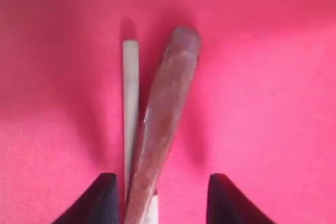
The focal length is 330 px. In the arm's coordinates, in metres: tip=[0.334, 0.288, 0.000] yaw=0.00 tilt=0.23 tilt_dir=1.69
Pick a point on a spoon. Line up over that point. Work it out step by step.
Spoon: pixel (153, 153)
Going straight down, the gripper lands at: (160, 185)
Offset right in the image ≈ -0.003 m
Offset up in the image ≈ 0.013 m
Image right, in the arm's axes = (cos(yaw), sin(yaw)) = (cos(0.00), sin(0.00)) = (1.000, 0.000)
Image up, in the arm's axes = (-sin(yaw), cos(yaw)) = (0.000, 1.000)
Move = offset right × image right + offset up × image up = -0.003 × (1.000, 0.000) + 0.013 × (0.000, 1.000) = (-0.003, 0.013) m
Goal = tip + move = (0.334, 0.288) + (-0.003, 0.013) = (0.331, 0.301) m
Distance to move = √((-0.003)² + 0.013²) = 0.013 m
Lined up to begin with (within 0.02 m)? 0.013 < 0.02, so yes
